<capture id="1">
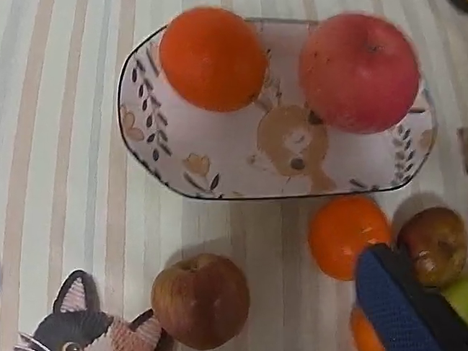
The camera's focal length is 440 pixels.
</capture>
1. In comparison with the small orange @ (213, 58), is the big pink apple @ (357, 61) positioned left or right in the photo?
right
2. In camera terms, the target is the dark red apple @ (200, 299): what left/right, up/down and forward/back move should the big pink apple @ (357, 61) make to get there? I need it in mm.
left 113 millimeters / down 151 millimeters / back 38 millimeters
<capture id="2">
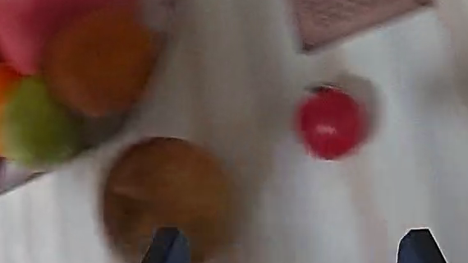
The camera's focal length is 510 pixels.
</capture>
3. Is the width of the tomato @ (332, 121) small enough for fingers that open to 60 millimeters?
yes
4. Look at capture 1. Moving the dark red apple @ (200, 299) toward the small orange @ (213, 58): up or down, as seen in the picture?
up
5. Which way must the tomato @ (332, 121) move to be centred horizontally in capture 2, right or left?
left
